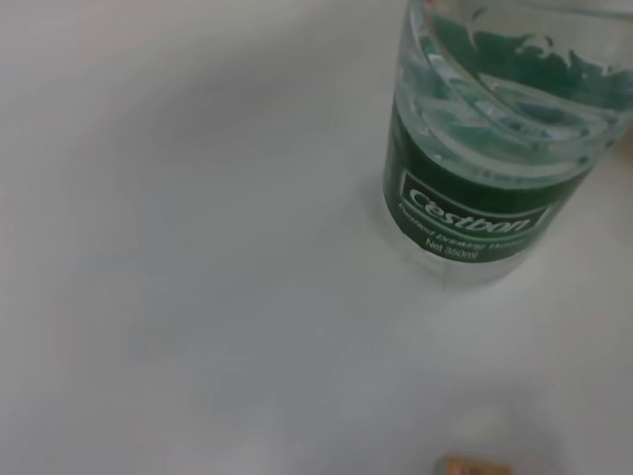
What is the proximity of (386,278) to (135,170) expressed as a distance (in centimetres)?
11.2

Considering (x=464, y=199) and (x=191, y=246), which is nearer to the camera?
(x=464, y=199)

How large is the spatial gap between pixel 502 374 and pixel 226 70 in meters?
0.170

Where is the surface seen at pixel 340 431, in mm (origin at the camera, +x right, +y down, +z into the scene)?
(6, 65, 204)

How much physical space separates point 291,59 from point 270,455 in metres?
0.165

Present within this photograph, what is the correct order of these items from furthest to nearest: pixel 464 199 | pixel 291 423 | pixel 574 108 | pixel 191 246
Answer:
pixel 191 246 > pixel 291 423 > pixel 464 199 > pixel 574 108

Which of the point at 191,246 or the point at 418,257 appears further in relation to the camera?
the point at 191,246

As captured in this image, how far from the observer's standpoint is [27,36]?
0.277m

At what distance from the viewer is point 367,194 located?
9.41 inches

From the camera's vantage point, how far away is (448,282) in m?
0.223

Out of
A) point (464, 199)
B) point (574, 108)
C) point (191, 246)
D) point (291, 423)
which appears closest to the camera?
point (574, 108)

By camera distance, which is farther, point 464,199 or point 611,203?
point 611,203

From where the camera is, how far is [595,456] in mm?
198

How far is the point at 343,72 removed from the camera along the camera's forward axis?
0.863 ft

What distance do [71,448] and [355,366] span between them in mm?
100

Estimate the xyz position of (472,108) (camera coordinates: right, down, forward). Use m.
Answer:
(0.033, -0.029, 0.132)

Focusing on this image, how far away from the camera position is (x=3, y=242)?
235 mm

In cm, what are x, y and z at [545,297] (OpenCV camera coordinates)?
(8.1, 2.1, 22.0)

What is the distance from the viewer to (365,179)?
0.793 feet

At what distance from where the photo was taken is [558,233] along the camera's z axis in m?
0.230

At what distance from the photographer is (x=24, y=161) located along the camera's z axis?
9.82 inches

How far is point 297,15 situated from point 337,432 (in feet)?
0.605

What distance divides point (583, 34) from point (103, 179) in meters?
0.191
